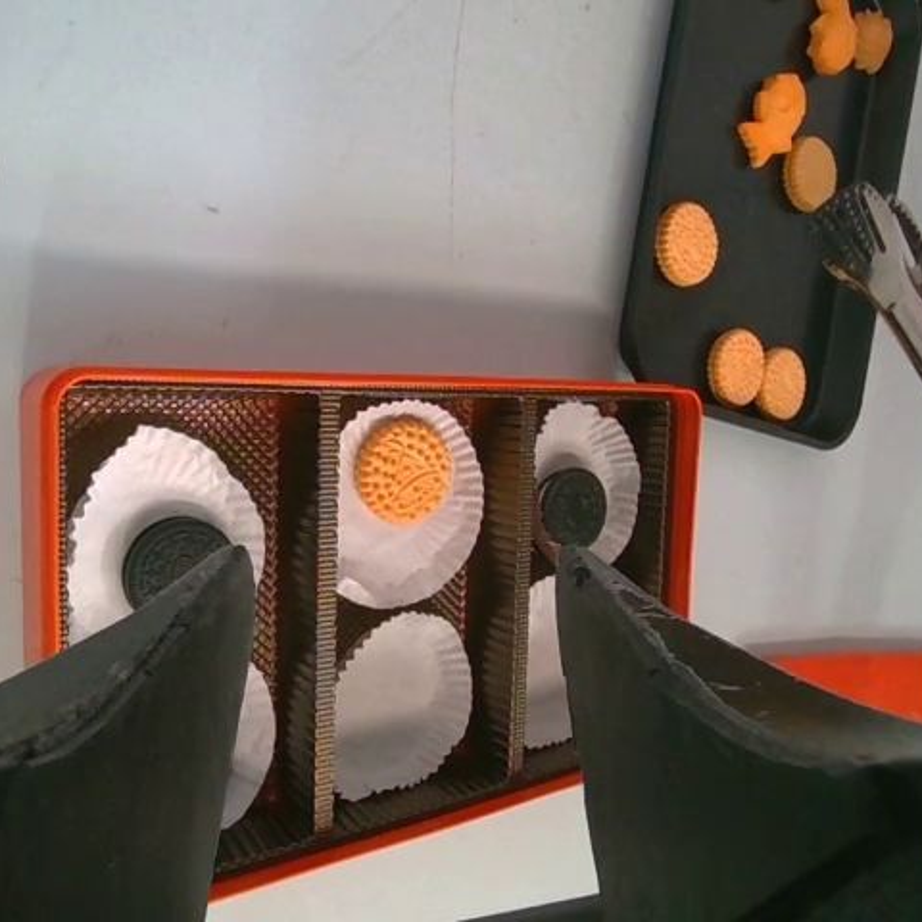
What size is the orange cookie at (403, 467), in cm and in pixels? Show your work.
Physical size ≈ 5.0 cm
Opposite edges: (403, 417), (403, 523)
Size in pixels = 523 - 417 = 106 px
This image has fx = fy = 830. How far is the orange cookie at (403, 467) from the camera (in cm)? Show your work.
Depth = focal length · physical size / size in pixels = 830 · 5.0 / 106 = 39.2 cm
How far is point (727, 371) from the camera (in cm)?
51.4
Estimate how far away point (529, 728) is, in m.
0.436
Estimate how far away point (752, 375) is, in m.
0.527
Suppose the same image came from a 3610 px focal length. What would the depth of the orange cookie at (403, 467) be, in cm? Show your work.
Depth = focal length · physical size / size in pixels = 3610 · 5.0 / 106 = 170.3 cm
